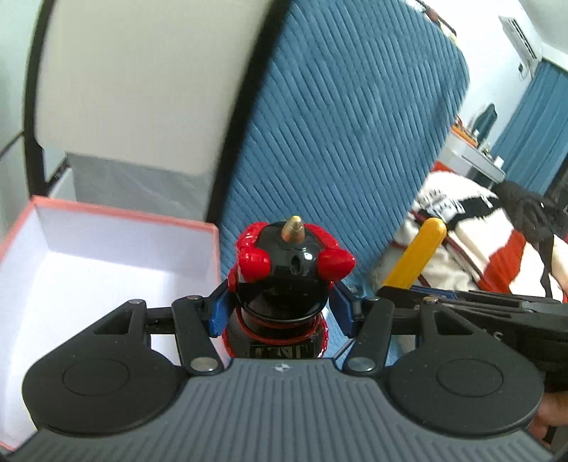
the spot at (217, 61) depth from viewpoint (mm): 265
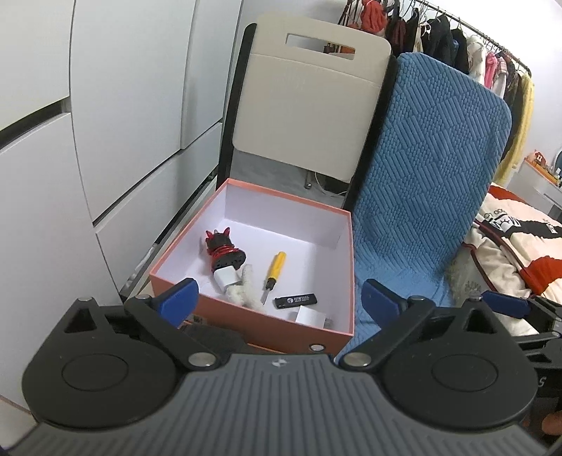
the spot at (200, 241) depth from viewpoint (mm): 548
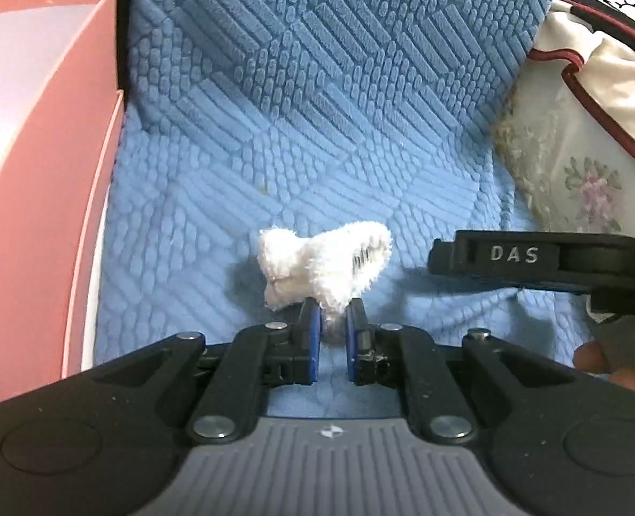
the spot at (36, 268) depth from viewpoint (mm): 130
